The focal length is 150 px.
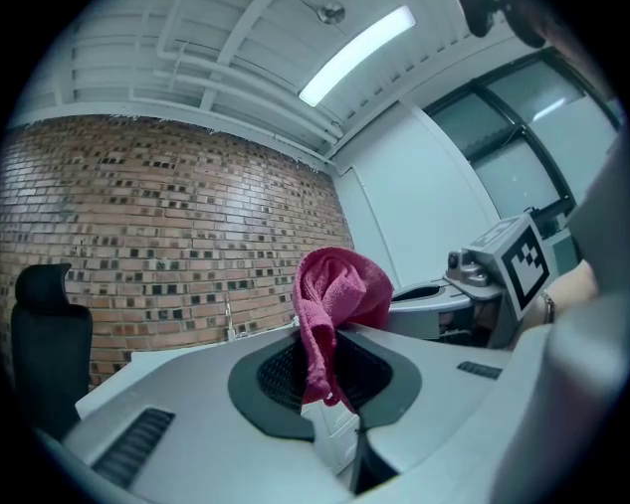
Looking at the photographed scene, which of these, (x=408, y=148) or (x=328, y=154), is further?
(x=328, y=154)

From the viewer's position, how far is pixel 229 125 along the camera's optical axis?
105.8 cm

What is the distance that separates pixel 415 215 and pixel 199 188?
5.960 ft

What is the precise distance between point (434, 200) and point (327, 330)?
1.65 metres

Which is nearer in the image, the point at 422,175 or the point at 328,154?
the point at 422,175

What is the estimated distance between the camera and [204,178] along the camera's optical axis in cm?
84.0

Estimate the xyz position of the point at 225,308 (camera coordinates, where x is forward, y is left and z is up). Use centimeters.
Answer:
(71.1, 48.0, -30.4)

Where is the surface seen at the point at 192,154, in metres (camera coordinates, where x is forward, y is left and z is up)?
(0.809, 0.905, 0.714)

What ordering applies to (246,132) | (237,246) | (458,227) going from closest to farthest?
(237,246)
(458,227)
(246,132)

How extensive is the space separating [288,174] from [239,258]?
1.06m

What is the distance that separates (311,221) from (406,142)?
142.4 cm

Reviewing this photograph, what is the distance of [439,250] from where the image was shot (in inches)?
44.54

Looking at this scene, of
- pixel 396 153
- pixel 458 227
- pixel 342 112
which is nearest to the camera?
pixel 458 227

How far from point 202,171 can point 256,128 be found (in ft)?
2.44

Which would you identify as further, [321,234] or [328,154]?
[328,154]

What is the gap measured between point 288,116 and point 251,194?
1.01 metres

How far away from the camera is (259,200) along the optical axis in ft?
3.61

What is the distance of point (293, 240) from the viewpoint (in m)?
1.20

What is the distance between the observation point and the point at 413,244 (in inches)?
51.24

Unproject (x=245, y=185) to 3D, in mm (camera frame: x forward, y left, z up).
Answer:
(1057, 546, 520)

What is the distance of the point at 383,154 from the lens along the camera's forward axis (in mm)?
1505

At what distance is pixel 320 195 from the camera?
1.73 m

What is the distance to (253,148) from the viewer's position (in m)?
1.24
